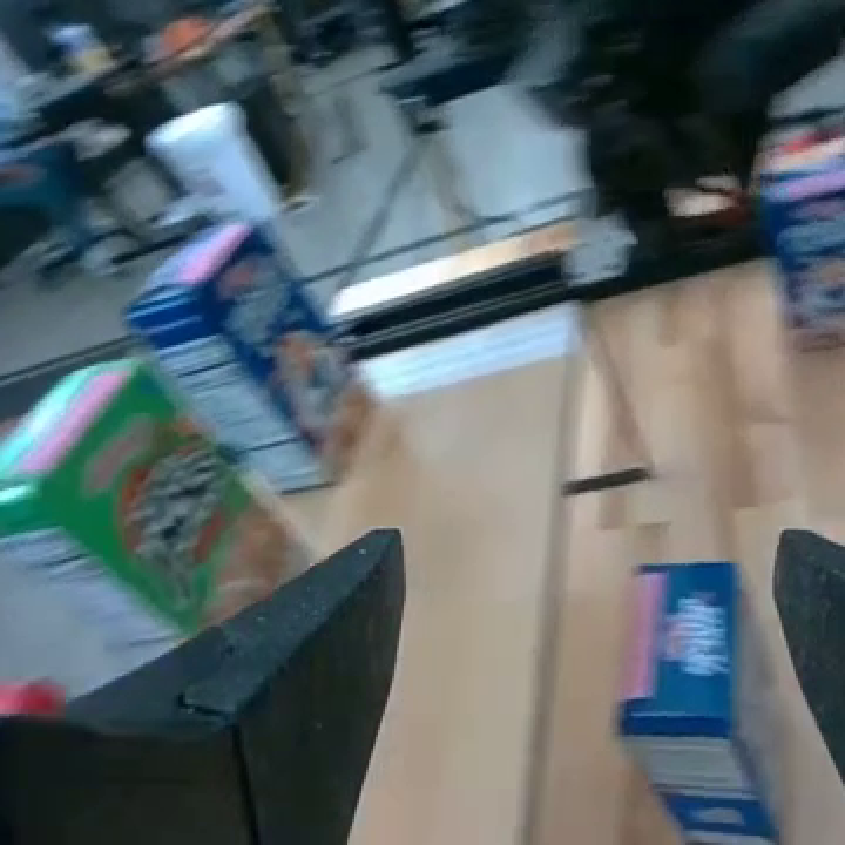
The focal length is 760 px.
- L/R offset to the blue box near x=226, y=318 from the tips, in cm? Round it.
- Left 14 centimetres.
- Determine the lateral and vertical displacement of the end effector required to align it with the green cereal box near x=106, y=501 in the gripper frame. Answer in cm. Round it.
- Left 15 centimetres, down 6 centimetres.
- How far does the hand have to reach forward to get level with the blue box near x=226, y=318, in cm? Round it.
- ~24 centimetres.
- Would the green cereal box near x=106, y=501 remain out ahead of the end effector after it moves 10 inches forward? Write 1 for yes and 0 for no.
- 0
